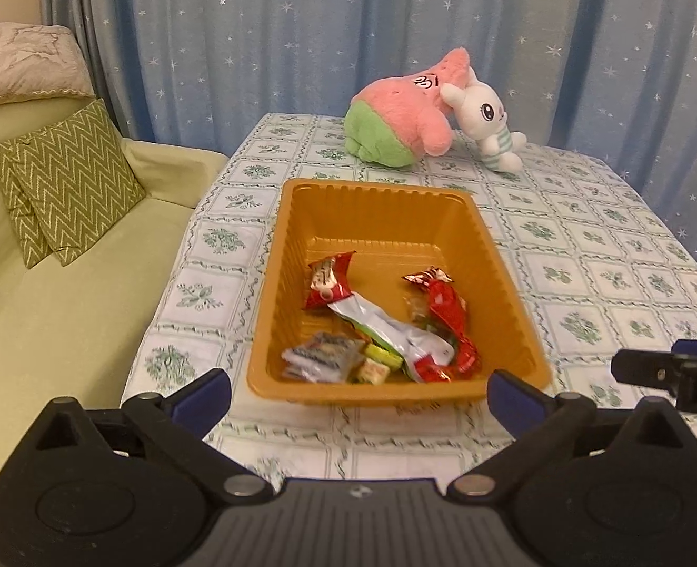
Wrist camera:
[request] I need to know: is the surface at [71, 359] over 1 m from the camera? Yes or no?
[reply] no
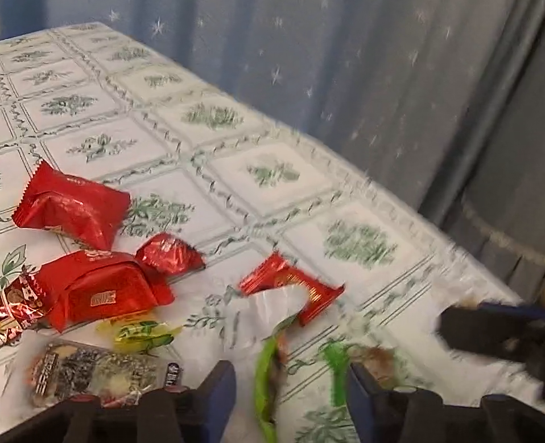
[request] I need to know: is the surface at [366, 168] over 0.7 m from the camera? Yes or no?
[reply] yes
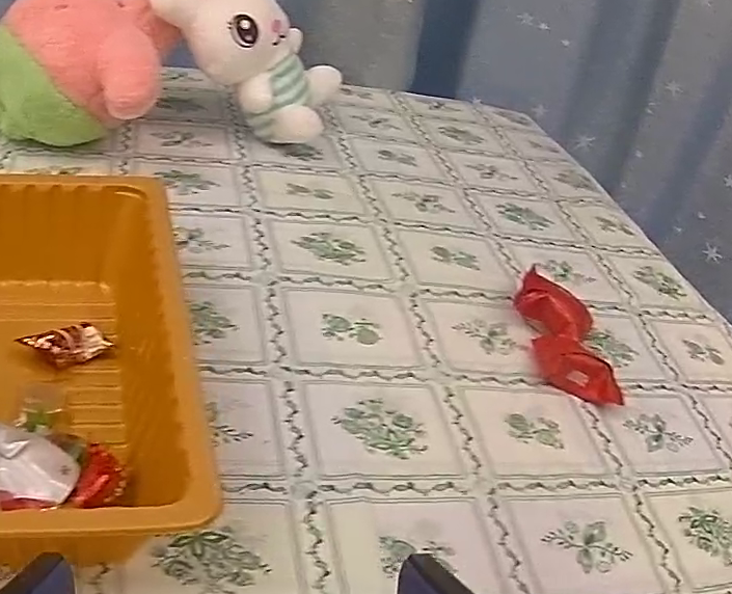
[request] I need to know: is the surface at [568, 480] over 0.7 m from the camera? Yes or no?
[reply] no
